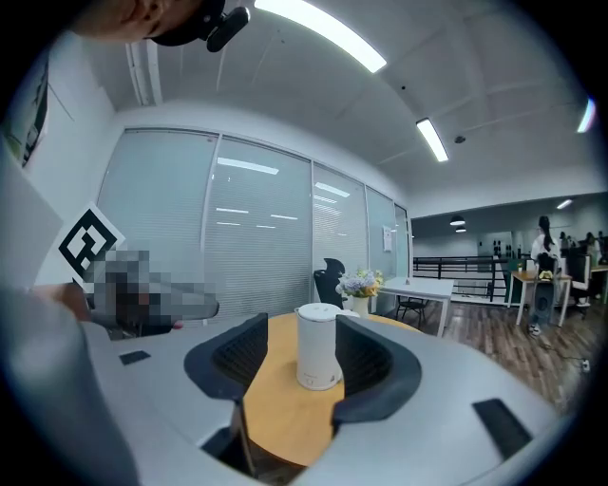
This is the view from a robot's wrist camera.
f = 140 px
For this image, is the camera closer to the surface at (246, 245) or not, when compared with the surface at (290, 339)?
nope
What is the distance between the camera and the surface at (202, 280)? Round it. Reply in plain English.
1.0 m, roughly.
Compute the depth of the surface at (262, 190) in camera coordinates. Round it. Reply in plain English.
1.3 m, roughly.
Need depth of the surface at (337, 135) from the camera. Round it. Reply in plain English.
Approximately 2.0 m.
What's the depth to the surface at (278, 353)? Round it. Reply in plain English.
0.5 m from the camera.
